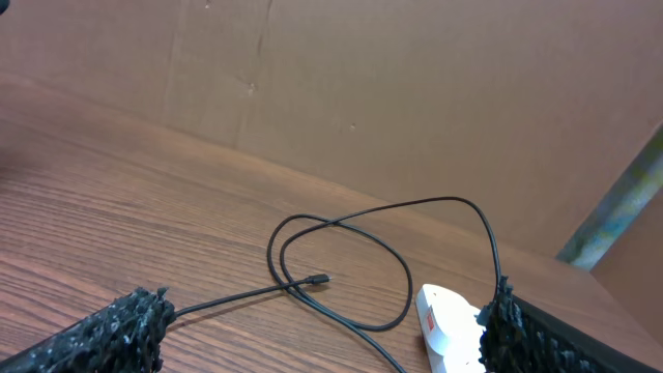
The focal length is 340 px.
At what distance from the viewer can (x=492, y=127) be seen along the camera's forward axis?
0.58 m

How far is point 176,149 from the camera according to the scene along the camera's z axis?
1.831ft

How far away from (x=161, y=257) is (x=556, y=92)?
63.4cm

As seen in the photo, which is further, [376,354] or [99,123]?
[99,123]

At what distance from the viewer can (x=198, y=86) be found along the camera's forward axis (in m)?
0.60

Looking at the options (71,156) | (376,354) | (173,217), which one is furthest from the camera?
(71,156)

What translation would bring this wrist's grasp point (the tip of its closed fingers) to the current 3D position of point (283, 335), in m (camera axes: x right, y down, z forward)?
(-0.041, 0.103, 0.213)

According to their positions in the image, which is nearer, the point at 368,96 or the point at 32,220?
the point at 32,220

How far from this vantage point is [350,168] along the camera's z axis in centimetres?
63.4

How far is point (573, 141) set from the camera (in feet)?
1.91

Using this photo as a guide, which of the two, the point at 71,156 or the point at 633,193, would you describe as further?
the point at 633,193

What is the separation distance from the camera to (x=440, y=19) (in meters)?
0.53

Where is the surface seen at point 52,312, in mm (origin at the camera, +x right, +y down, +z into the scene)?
(-213, 98, 257)

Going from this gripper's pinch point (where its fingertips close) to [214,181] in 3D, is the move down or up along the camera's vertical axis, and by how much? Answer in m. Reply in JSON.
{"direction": "up", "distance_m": 0.040}

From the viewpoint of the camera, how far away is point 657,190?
60.3 cm

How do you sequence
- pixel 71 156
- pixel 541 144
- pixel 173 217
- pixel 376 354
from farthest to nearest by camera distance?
pixel 541 144 → pixel 71 156 → pixel 173 217 → pixel 376 354

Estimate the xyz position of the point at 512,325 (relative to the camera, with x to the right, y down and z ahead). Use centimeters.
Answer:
(4.6, 3.5, 8.3)

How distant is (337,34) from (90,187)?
0.42 meters

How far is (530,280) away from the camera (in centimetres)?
56.2

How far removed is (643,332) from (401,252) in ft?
1.36

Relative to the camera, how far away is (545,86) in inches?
21.80

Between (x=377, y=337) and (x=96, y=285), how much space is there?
26.5 cm

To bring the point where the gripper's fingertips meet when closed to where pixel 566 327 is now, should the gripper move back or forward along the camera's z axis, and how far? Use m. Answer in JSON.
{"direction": "back", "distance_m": 0.025}

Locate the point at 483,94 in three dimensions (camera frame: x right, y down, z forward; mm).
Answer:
(262, -153, 566)

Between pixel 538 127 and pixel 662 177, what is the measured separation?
24.7cm

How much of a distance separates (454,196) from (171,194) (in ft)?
1.60

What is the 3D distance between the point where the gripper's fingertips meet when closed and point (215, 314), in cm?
24.6
